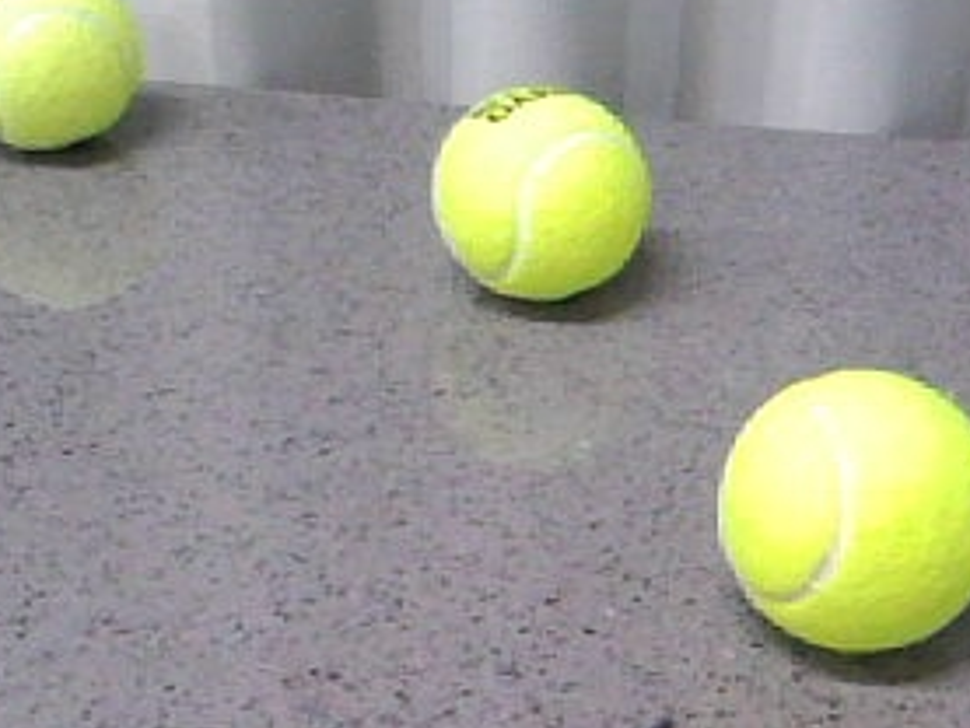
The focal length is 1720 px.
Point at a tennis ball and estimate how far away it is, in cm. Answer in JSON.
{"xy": [859, 498], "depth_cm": 37.8}
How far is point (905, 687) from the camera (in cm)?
40.4
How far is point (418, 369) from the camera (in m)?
0.51
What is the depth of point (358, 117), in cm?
66.7
